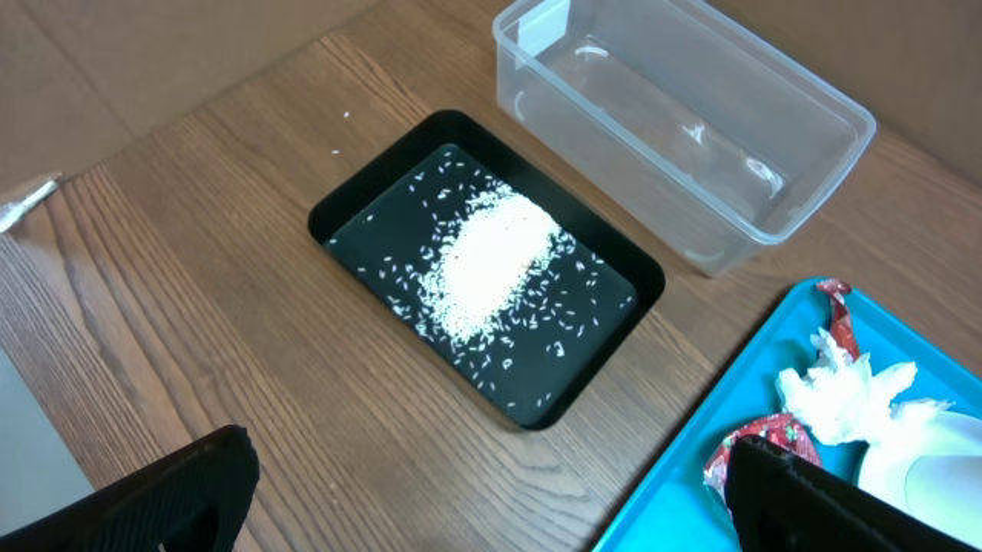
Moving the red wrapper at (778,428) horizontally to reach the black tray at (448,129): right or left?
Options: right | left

left

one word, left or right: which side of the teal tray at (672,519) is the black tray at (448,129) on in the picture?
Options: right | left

left

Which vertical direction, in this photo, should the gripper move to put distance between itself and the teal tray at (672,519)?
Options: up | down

up

